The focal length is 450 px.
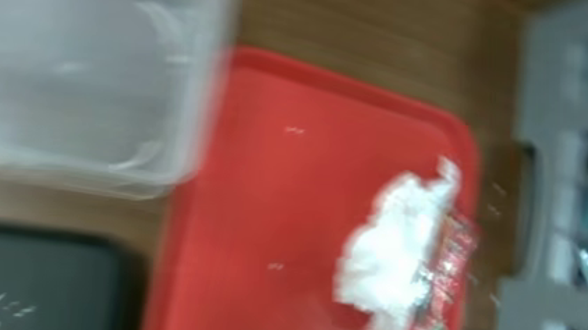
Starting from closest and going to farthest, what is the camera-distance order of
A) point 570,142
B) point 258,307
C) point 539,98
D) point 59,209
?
point 59,209
point 258,307
point 570,142
point 539,98

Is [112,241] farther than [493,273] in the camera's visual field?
No

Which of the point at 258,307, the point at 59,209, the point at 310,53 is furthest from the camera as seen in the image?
the point at 310,53

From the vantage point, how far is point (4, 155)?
321 millimetres

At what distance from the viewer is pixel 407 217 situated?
424mm

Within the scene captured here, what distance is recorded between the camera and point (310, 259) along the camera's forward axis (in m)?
0.41

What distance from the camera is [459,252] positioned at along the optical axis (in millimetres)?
449

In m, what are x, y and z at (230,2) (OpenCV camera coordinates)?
(-0.059, -0.148, 0.419)

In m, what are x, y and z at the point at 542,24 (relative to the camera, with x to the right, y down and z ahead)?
(0.280, -0.158, 0.558)

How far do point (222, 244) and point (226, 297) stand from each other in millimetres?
45

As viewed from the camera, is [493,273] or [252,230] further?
[493,273]

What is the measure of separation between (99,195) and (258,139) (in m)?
0.14

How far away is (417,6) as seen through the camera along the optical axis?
20.09 inches

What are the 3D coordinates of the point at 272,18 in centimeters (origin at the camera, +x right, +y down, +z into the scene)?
(-2.2, -13.7, 43.7)

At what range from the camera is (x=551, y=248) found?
0.47 metres

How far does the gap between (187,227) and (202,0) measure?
19.8cm

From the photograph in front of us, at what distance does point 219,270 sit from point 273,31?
0.23 metres

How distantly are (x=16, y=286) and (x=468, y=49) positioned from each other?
0.50 meters

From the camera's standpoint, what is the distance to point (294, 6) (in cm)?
44.9

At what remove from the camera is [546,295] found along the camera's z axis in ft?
1.50

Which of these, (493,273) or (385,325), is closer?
(385,325)

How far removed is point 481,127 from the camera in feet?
1.71

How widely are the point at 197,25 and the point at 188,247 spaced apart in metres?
0.19
